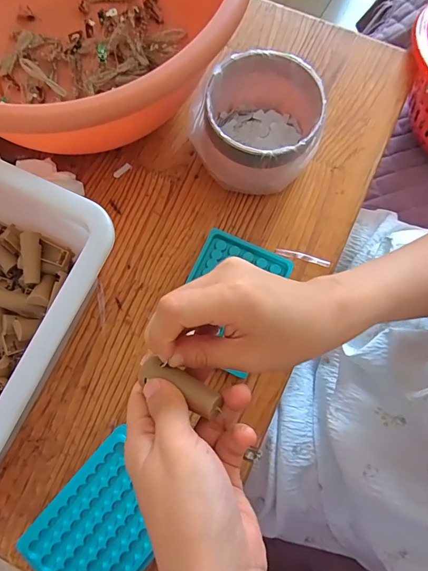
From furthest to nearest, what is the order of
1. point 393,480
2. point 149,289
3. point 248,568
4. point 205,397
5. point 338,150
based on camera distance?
point 338,150 > point 149,289 > point 393,480 > point 205,397 > point 248,568

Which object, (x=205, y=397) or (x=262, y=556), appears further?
(x=205, y=397)

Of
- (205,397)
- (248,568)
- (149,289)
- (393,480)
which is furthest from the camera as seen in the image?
(149,289)

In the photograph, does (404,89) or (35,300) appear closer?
(35,300)

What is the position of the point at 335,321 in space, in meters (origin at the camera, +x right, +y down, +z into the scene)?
(0.068, 0.021, 0.233)

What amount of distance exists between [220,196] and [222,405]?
0.279 m

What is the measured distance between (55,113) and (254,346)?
0.240 meters

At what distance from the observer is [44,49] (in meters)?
0.456

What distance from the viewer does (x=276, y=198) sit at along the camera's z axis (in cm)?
44.6

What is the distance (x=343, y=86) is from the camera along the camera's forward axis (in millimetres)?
486

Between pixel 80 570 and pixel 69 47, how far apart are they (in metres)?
0.542

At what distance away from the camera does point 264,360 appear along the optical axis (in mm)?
222

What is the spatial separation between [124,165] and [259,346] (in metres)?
0.313

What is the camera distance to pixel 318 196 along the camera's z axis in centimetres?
45.3

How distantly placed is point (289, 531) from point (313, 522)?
0.033 meters

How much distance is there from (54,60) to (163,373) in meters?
0.422

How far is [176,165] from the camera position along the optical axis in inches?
17.68

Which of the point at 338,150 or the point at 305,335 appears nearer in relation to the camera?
the point at 305,335

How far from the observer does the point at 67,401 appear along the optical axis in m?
0.378

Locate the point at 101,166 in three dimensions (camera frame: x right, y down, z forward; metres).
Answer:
(-0.134, -0.139, 0.442)

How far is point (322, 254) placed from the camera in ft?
1.435

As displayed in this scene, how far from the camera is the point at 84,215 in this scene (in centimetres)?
29.8

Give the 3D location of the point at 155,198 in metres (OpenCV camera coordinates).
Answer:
(-0.070, -0.099, 0.438)
